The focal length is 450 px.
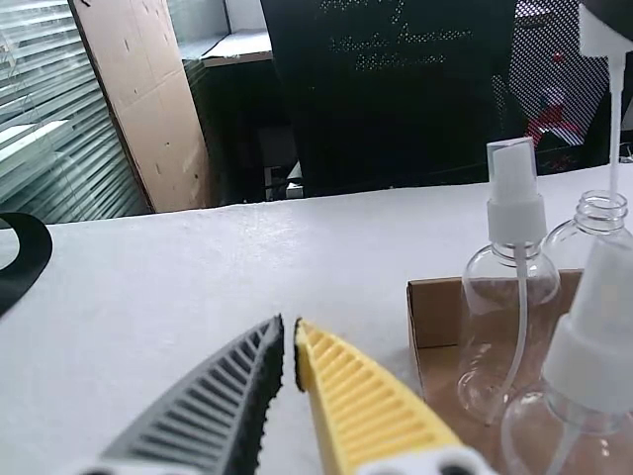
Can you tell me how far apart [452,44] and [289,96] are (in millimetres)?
214

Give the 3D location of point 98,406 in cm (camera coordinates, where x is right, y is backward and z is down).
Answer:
(-13.9, -29.8, 11.4)

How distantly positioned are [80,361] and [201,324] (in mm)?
90

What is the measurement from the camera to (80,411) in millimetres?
297

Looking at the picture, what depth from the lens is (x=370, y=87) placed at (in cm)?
58.8

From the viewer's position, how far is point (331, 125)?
2.059 ft

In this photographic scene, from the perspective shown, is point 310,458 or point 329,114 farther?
point 329,114

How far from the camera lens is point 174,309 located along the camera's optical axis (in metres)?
0.375

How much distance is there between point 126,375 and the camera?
0.320 m

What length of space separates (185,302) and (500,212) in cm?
28.0

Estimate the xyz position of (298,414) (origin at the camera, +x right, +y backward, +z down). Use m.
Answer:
(-0.006, -0.265, 0.106)

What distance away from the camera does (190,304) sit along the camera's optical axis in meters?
0.378

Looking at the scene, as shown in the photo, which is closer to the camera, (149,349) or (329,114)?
(149,349)

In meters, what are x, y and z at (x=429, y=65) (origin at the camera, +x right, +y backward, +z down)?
(0.152, -0.566, -0.211)

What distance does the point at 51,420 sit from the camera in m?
0.292

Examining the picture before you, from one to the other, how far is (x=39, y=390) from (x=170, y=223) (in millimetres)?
214

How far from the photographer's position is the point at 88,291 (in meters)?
0.407

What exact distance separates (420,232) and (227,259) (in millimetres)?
187

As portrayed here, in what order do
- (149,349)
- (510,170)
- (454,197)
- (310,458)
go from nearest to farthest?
1. (510,170)
2. (310,458)
3. (149,349)
4. (454,197)

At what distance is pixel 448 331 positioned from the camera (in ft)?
0.952

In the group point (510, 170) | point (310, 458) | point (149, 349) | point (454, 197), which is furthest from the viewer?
point (454, 197)

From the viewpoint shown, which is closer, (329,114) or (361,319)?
(361,319)

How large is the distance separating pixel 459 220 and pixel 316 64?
28.0cm
